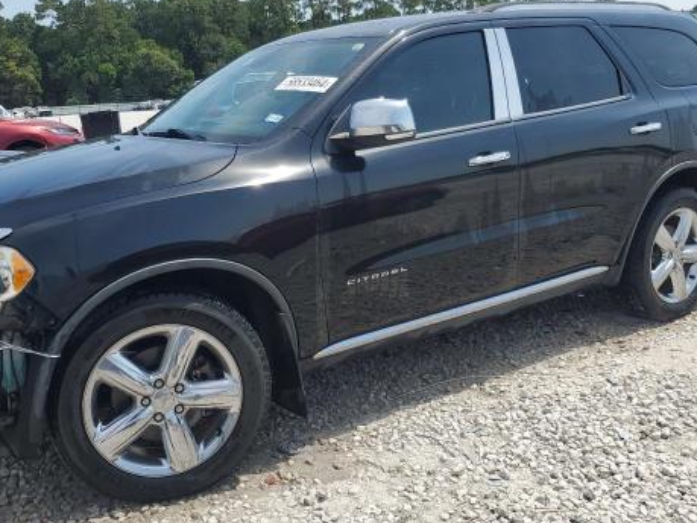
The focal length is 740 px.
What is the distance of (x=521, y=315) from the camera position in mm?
4760

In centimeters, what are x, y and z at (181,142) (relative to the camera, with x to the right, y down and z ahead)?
(-77, -55, 335)

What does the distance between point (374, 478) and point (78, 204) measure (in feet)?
5.19

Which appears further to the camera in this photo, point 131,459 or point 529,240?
point 529,240

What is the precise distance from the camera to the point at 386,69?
339cm

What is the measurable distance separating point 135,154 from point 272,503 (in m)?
1.55

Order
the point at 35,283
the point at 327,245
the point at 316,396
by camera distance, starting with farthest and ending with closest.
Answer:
the point at 316,396 → the point at 327,245 → the point at 35,283

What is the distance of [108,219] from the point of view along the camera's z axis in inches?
103

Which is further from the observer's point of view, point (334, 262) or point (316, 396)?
point (316, 396)

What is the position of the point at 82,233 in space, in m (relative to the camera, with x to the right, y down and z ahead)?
(-0.95, -0.10, 2.58)

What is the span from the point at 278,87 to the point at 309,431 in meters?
1.62

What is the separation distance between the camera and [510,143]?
366 centimetres

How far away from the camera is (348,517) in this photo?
2753mm

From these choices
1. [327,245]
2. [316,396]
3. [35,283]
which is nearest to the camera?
[35,283]

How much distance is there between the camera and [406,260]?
333 centimetres

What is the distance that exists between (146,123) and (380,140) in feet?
5.25

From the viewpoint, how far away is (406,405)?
3.61 meters

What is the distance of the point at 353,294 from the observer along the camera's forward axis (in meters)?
3.21

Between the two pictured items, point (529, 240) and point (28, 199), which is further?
point (529, 240)

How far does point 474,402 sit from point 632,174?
1.62 metres

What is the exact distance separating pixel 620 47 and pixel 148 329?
3183 mm

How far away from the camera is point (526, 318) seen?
4699 mm

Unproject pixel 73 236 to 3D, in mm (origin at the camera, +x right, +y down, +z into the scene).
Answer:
(-975, -89, 2569)
